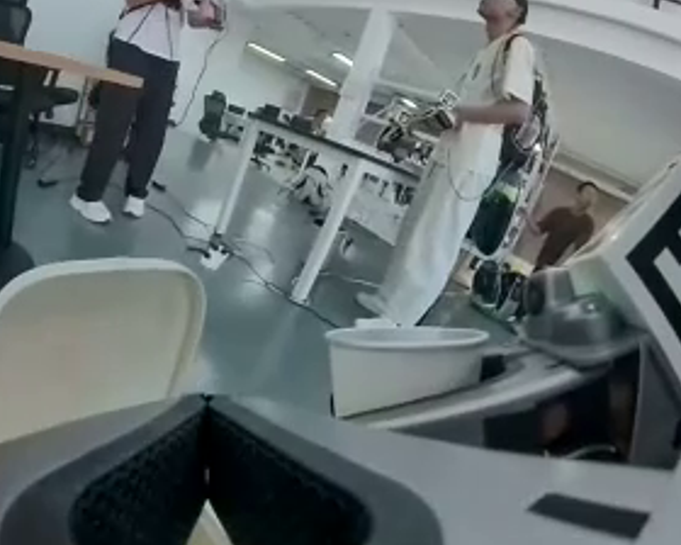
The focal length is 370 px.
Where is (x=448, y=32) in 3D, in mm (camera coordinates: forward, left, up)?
(3829, -1381, 2589)

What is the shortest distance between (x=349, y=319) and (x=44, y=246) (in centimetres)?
141.3

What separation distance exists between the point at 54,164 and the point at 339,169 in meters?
2.885

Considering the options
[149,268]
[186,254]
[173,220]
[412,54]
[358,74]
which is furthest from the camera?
[412,54]

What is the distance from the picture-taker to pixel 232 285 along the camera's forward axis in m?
1.599

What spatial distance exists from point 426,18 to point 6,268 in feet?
14.228

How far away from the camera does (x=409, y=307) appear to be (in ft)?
6.303

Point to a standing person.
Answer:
(147, 64)

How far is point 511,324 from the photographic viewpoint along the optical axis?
10.551ft

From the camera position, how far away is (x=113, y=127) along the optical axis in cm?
143.7

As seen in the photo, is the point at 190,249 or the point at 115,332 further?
the point at 190,249

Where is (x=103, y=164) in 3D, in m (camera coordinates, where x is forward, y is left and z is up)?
(1.484, 1.131, 0.529)

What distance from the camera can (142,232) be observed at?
163.7cm

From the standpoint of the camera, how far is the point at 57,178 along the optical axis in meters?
1.685

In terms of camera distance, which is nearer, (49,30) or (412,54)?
(49,30)

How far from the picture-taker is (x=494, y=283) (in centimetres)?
308.3

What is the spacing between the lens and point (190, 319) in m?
0.306

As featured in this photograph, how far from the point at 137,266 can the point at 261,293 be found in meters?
1.460
